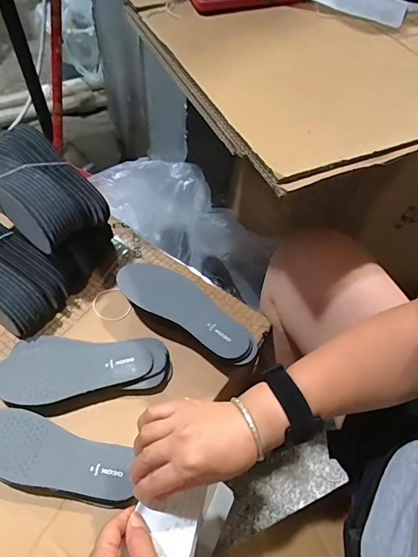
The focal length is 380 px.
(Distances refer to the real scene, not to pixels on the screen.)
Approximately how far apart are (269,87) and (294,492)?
711 millimetres

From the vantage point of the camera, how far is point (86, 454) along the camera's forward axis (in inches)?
15.70

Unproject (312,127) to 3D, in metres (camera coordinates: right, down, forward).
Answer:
(0.160, -0.233, 0.637)

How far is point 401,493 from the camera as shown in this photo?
1.093 ft

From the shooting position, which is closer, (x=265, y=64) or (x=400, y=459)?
(x=400, y=459)

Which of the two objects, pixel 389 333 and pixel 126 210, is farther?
pixel 126 210

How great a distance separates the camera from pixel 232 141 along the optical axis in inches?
15.85

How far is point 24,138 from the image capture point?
0.536m

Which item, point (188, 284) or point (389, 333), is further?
point (188, 284)

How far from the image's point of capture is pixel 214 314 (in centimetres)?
49.1

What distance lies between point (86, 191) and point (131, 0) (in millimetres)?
295

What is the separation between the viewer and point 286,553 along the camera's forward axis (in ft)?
1.396

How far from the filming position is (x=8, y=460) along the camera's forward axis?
385 millimetres

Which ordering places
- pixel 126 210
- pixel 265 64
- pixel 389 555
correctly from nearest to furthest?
pixel 389 555 < pixel 265 64 < pixel 126 210

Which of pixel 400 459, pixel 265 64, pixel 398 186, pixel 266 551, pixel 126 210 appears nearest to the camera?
pixel 400 459

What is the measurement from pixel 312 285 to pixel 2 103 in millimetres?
1380

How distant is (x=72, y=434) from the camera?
1.355 ft

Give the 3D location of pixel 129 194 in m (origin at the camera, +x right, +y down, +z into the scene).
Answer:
(-0.189, -0.188, 0.903)

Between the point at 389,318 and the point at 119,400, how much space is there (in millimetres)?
316

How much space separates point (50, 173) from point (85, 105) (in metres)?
1.068

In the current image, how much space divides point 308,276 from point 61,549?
408 millimetres

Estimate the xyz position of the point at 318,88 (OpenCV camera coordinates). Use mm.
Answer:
(156, -270, 593)

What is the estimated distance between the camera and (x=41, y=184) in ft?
1.577
